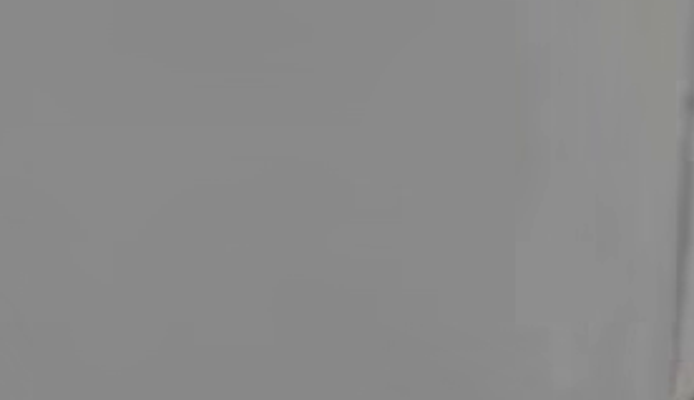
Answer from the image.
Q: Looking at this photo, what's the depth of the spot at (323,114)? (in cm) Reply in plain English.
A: The depth is 65.8 cm.
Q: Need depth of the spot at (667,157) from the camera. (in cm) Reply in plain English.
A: Looks like 60.0 cm.
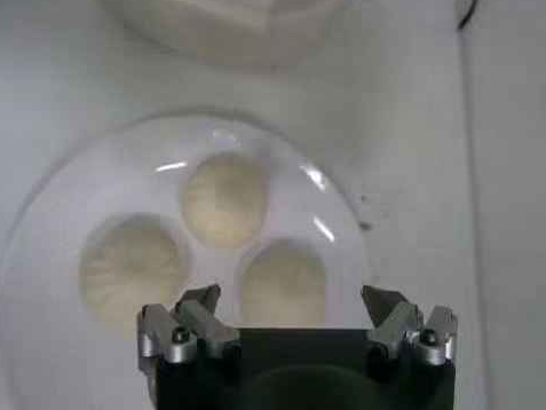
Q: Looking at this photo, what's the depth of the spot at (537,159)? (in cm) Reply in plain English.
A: The depth is 39.3 cm.
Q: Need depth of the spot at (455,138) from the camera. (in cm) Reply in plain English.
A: Looks like 42.3 cm.
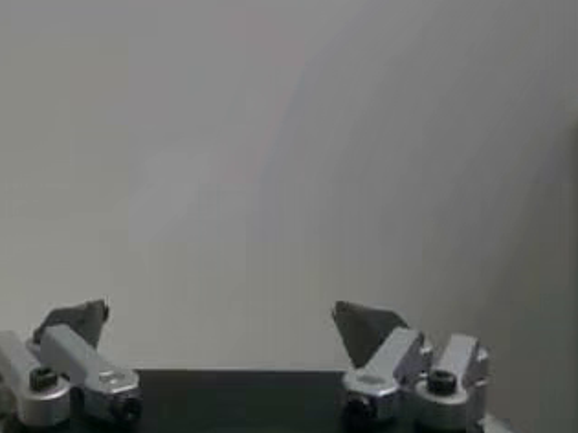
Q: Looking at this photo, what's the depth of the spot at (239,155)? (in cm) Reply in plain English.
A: The depth is 68.9 cm.
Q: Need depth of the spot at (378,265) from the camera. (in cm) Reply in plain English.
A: Looks like 74.1 cm.
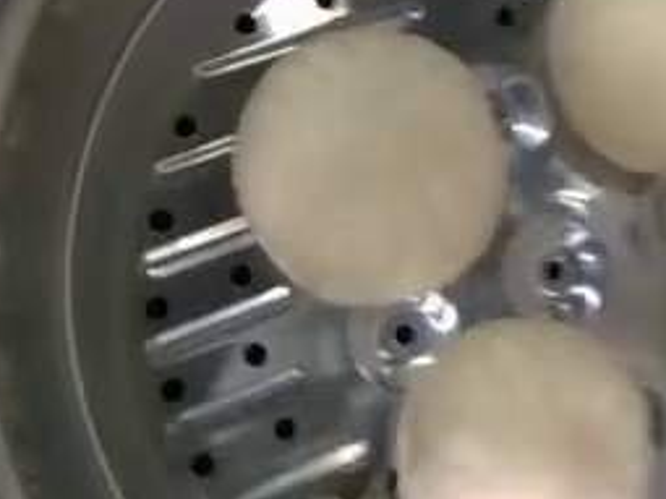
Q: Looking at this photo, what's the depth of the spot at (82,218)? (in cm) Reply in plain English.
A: The depth is 24.4 cm.
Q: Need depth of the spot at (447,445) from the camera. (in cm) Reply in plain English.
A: Looks like 24.1 cm.
